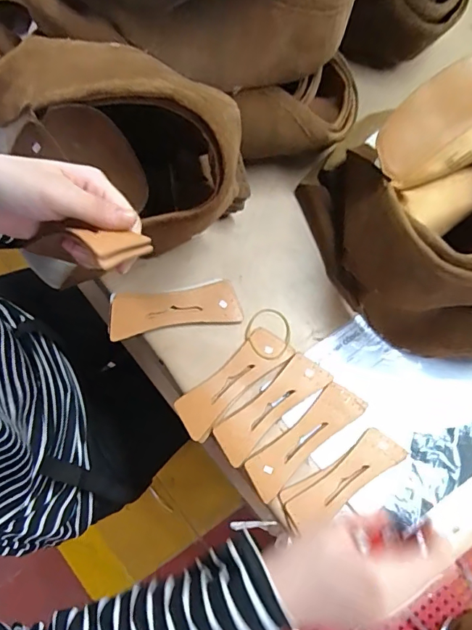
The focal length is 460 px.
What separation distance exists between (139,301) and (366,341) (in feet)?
0.75

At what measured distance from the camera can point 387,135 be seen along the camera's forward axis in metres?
0.45

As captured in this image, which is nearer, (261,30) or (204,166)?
(261,30)

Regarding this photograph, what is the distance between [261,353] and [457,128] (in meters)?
0.24

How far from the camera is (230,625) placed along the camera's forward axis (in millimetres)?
302

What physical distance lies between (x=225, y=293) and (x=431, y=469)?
0.857 feet

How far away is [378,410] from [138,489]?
326mm

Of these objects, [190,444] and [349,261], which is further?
[190,444]

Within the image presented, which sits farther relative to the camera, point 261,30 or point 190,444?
point 190,444

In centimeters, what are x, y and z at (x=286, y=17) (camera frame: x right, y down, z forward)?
(3.3, -21.1, 40.4)

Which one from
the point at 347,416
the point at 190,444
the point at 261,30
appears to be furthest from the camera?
the point at 190,444

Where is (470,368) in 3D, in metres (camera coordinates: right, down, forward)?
(0.228, 0.059, 0.481)

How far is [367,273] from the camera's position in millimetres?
469

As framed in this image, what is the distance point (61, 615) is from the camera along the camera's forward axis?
0.34 meters

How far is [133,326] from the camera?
0.45m

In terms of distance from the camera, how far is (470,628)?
57.8 centimetres

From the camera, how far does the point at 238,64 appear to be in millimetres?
427

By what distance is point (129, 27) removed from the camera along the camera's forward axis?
1.397ft

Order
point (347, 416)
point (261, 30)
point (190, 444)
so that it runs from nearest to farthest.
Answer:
point (261, 30) → point (347, 416) → point (190, 444)

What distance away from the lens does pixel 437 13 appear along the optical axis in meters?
0.53

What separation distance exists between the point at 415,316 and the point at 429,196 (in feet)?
0.34

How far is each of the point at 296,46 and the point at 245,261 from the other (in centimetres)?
17.2

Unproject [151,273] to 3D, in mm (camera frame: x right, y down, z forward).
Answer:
(-88, -36, 479)
